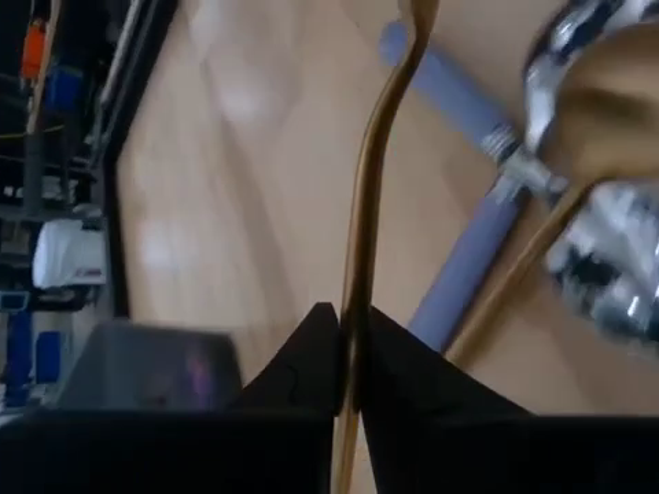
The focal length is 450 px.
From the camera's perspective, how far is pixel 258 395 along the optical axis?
0.062 metres

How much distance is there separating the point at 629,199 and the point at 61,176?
4175mm

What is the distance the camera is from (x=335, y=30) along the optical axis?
0.238m

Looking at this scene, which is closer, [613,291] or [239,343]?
[613,291]

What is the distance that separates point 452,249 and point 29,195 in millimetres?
3881

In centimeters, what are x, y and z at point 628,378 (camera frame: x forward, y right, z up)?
(12.3, 8.1, -3.6)

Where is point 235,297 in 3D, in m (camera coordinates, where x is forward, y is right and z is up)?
(0.294, -0.063, -0.033)

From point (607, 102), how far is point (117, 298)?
483mm

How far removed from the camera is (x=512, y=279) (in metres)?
0.150

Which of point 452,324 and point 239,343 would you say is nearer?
point 452,324

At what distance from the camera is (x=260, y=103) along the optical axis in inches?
11.60

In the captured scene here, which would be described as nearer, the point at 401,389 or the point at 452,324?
the point at 401,389

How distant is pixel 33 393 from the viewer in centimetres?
437.4

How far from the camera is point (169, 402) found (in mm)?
239

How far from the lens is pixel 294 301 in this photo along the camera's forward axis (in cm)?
24.3

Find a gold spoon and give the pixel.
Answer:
(367, 206)

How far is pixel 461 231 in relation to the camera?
0.550 feet

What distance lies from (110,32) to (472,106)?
10.943ft
